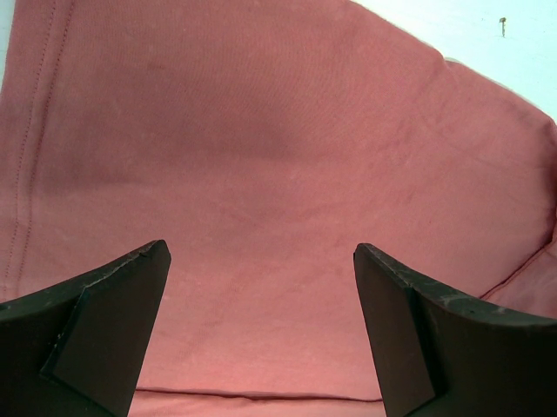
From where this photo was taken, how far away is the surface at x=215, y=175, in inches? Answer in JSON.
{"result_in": 7}
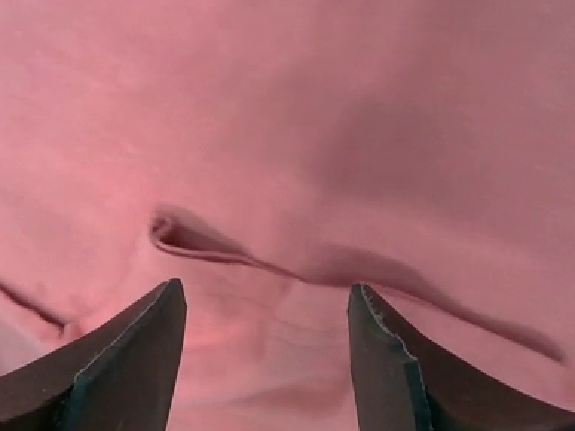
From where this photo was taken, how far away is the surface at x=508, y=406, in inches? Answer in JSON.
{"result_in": 3}
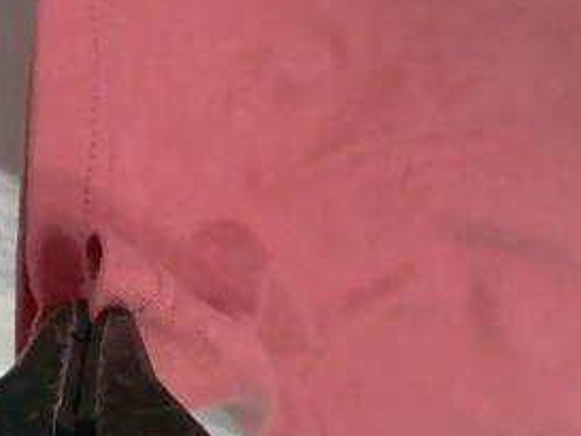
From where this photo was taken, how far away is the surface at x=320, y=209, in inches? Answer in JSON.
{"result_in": 11}
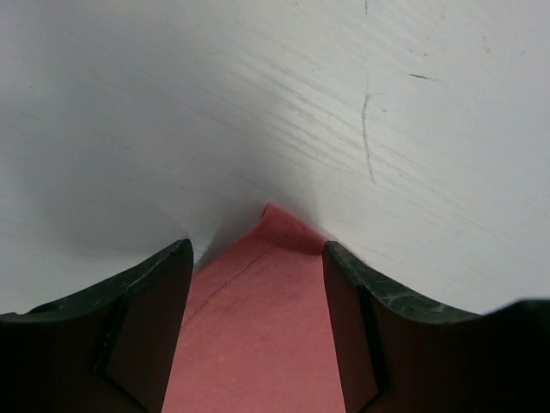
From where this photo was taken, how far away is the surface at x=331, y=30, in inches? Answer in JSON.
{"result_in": 5}
